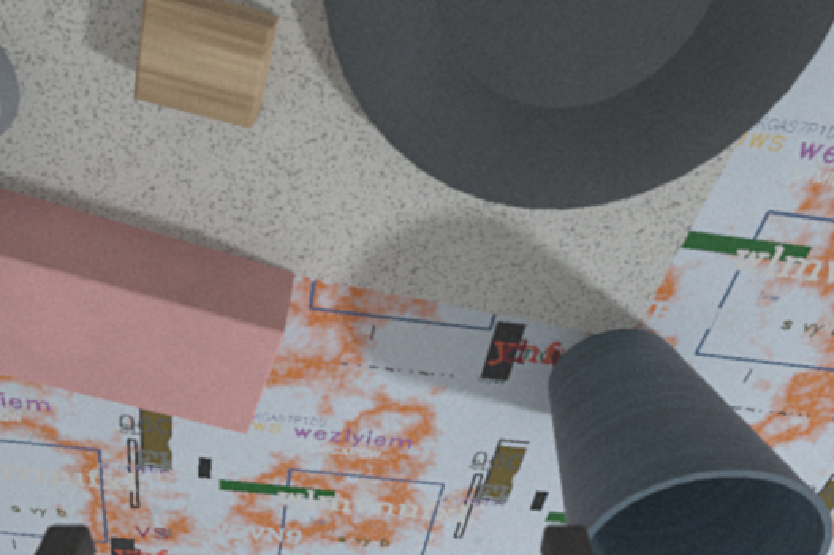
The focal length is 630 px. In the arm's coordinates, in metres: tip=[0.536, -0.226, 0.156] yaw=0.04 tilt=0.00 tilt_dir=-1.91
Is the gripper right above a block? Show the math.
Block: at (203, 54)
Going straight down, the gripper lands at: (342, 204)
Offset right in the picture: about -0.044 m
Offset up in the picture: about 0.068 m
Picture right, in the arm's axes = (cos(yaw), sin(yaw)) = (cos(0.04), sin(0.04)) = (0.999, 0.040)
Picture up, in the arm's axes = (-sin(yaw), cos(yaw)) = (-0.040, 0.999)
Move = offset right * picture right + offset up * picture up = -0.044 * (0.999, 0.040) + 0.068 * (-0.040, 0.999) = (-0.047, 0.066) m
New position = tip + move = (0.536, -0.226) + (-0.047, 0.066) = (0.489, -0.160) m
Length of the move = sqrt((-0.047)^2 + 0.066^2) = 0.081 m
Lined up (within 0.02 m)? 0.081 >= 0.02, so no
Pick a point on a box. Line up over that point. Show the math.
Box: at (103, 309)
Going straight down, the gripper lands at: (342, 204)
Offset right in the picture: about -0.088 m
Offset up in the picture: about -0.021 m
Picture right, in the arm's axes = (cos(yaw), sin(yaw)) = (cos(0.04), sin(0.04)) = (0.999, 0.040)
Picture up, in the arm's axes = (-sin(yaw), cos(yaw)) = (-0.040, 0.999)
Move = offset right * picture right + offset up * picture up = -0.088 * (0.999, 0.040) + (-0.021) * (-0.040, 0.999) = (-0.087, -0.024) m
New position = tip + move = (0.536, -0.226) + (-0.087, -0.024) = (0.449, -0.250) m
Length of the move = sqrt((-0.087)^2 + (-0.024)^2) = 0.090 m
Lined up already (within 0.02 m)? 0.090 >= 0.02, so no
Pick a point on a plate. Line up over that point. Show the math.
Plate: at (583, 2)
Going straight down, the gripper lands at: (342, 204)
Offset right in the picture: about 0.085 m
Offset up in the picture: about 0.081 m
Picture right, in the arm's axes = (cos(yaw), sin(yaw)) = (cos(0.04), sin(0.04)) = (0.999, 0.040)
Picture up, in the arm's axes = (-sin(yaw), cos(yaw)) = (-0.040, 0.999)
Move = offset right * picture right + offset up * picture up = 0.085 * (0.999, 0.040) + 0.081 * (-0.040, 0.999) = (0.082, 0.084) m
New position = tip + move = (0.536, -0.226) + (0.082, 0.084) = (0.618, -0.142) m
Length of the move = sqrt(0.082^2 + 0.084^2) = 0.117 m
Lined up already (within 0.02 m)? 0.117 >= 0.02, so no
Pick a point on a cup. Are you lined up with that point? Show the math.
Cup: at (663, 438)
Going straight down, the gripper lands at: (342, 204)
Offset right in the picture: about 0.115 m
Offset up in the picture: about -0.057 m
Picture right, in the arm's axes = (cos(yaw), sin(yaw)) = (cos(0.04), sin(0.04)) = (0.999, 0.040)
Picture up, in the arm's axes = (-sin(yaw), cos(yaw)) = (-0.040, 0.999)
Move = offset right * picture right + offset up * picture up = 0.115 * (0.999, 0.040) + (-0.057) * (-0.040, 0.999) = (0.117, -0.052) m
New position = tip + move = (0.536, -0.226) + (0.117, -0.052) = (0.653, -0.278) m
Length of the move = sqrt(0.117^2 + (-0.052)^2) = 0.128 m
Lined up (within 0.02 m)? 0.128 >= 0.02, so no
